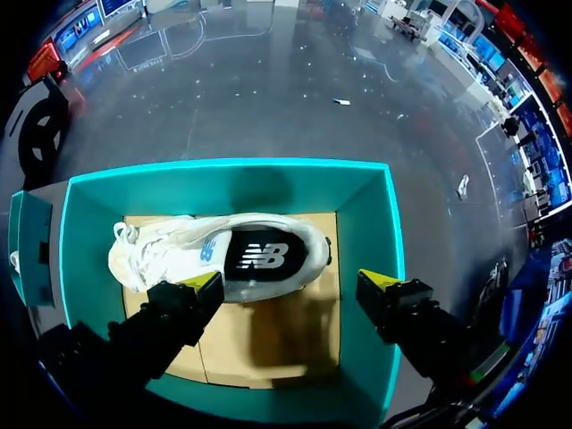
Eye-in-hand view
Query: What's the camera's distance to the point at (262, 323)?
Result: roughly 22.1 cm
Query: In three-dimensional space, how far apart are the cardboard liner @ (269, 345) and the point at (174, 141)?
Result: roughly 36.8 cm
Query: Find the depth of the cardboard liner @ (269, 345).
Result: roughly 21.1 cm
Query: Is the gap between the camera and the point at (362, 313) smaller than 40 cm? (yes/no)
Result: yes
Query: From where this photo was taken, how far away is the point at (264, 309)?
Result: roughly 22.7 cm
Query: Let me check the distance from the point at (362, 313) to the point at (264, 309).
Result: roughly 12.8 cm
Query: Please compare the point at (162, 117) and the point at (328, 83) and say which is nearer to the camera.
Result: the point at (162, 117)
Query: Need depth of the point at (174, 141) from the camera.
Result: roughly 28.5 cm
